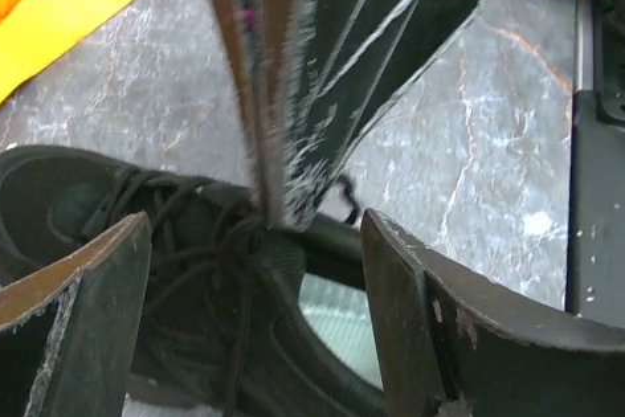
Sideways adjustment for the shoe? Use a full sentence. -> Lining my fingers up with the shoe takes a sideways move of 12 mm to the left.
